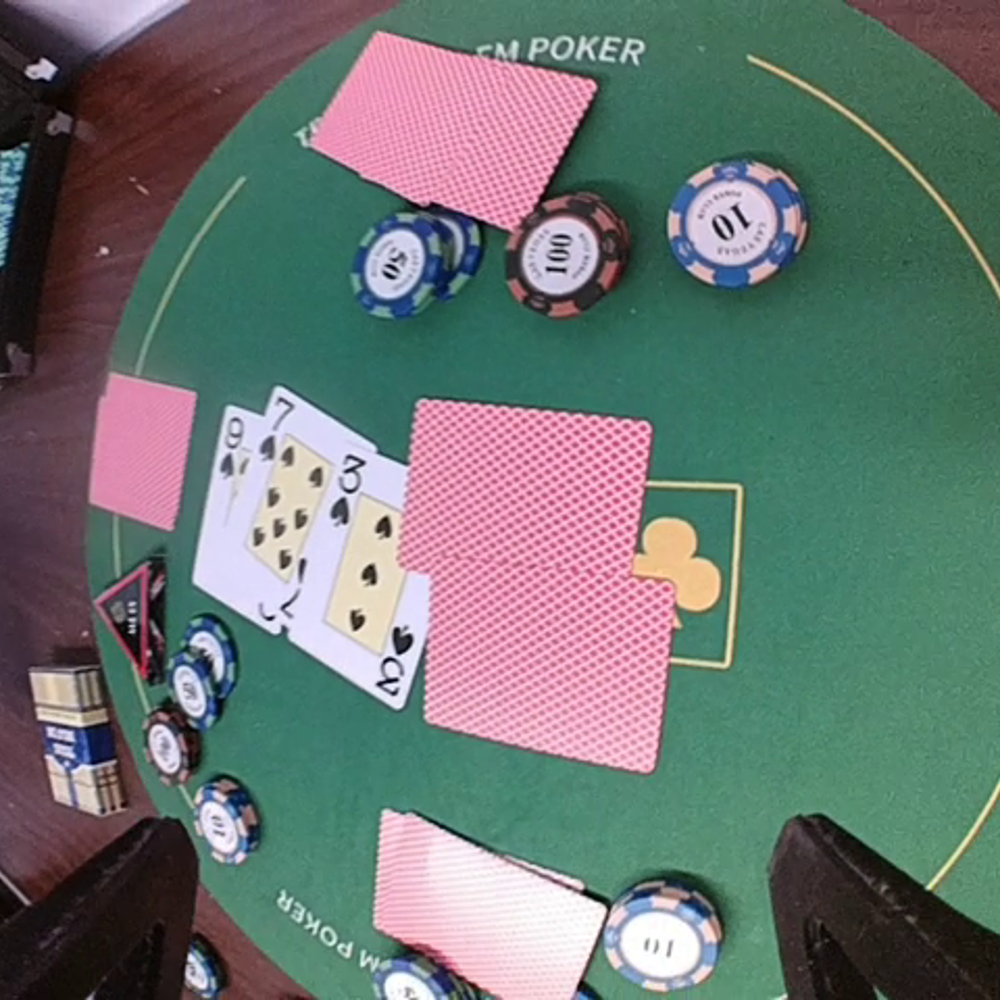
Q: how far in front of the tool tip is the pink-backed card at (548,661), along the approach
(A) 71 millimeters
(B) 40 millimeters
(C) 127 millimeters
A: (C)
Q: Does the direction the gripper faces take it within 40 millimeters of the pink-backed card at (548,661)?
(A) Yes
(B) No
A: (B)
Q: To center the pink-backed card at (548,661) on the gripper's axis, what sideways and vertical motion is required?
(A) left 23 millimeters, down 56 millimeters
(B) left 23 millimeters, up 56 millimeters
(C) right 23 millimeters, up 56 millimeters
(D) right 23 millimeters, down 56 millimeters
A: (D)
